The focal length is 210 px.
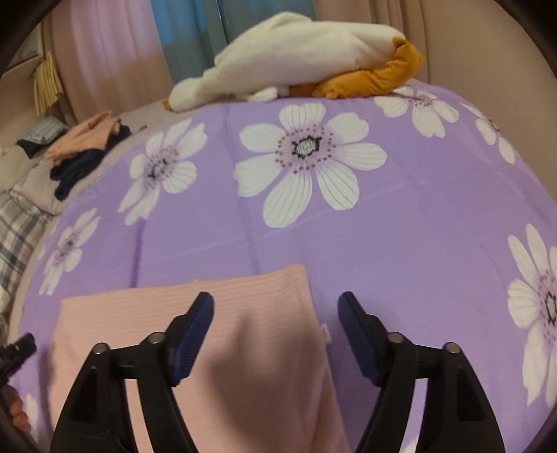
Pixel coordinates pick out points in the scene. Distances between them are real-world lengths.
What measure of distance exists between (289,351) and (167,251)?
0.203 meters

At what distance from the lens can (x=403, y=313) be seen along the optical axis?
156 mm

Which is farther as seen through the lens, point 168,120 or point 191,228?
point 168,120

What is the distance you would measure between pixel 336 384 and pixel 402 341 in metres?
0.098

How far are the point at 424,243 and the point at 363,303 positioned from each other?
98 mm

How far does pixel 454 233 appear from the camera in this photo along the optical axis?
0.617 ft

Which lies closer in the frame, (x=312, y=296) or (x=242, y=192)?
(x=312, y=296)

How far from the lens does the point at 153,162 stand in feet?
1.284

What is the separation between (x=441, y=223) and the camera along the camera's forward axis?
19.9 cm

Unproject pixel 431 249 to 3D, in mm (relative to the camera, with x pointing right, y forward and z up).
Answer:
(161, 184, -11)

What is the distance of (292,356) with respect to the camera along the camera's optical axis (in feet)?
0.479

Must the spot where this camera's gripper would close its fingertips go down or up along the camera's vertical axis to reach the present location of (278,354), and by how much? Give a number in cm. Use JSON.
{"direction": "down", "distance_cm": 5.2}

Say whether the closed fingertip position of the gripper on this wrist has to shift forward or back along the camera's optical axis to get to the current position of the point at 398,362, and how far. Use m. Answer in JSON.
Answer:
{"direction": "back", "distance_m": 0.071}

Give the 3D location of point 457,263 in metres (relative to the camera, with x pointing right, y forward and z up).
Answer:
(0.190, 0.168, -0.026)

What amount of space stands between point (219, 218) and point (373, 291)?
0.205m

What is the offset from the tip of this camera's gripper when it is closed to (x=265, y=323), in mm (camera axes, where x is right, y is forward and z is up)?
(-12, 42, -34)

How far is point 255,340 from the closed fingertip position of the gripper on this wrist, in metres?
0.060

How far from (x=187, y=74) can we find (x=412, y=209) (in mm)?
1244

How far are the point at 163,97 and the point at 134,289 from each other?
123.9 cm

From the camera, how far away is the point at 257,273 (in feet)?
0.710

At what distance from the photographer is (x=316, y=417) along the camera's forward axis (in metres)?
0.115

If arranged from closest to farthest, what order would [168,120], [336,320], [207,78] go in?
[336,320]
[207,78]
[168,120]

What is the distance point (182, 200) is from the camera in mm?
312

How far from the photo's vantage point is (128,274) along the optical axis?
0.807ft

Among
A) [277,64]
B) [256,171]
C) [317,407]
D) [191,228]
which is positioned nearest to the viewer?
[317,407]

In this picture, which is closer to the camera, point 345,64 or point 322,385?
point 322,385

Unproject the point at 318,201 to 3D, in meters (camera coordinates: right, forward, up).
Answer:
(0.047, 0.250, 0.045)
